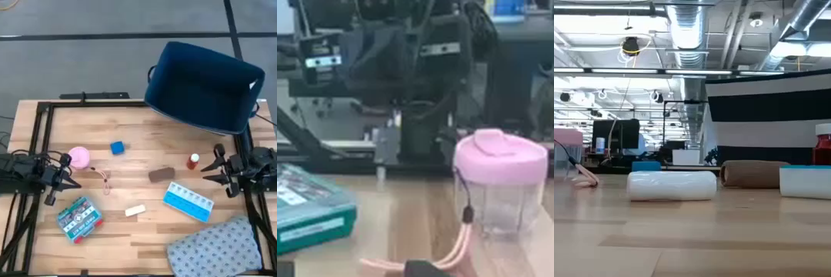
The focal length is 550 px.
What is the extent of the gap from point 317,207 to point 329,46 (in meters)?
0.179

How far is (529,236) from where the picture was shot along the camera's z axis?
590 millimetres

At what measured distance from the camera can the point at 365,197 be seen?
678mm

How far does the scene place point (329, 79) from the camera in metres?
0.602

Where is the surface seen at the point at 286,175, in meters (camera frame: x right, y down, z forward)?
(-0.146, 0.041, 0.602)

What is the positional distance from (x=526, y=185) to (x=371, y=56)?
198mm

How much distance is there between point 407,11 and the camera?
23.24 inches

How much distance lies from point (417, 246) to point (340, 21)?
266mm

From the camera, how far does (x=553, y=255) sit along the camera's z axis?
0.550 metres

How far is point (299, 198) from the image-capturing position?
1.766 ft

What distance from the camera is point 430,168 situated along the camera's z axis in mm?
762

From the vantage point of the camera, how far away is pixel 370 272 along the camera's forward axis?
0.494 metres

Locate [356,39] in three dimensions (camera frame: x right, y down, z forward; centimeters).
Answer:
(-6.3, -10.2, 57.4)

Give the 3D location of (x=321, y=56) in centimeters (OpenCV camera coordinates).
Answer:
(-10.4, -9.0, 59.9)

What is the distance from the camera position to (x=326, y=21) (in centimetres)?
64.4
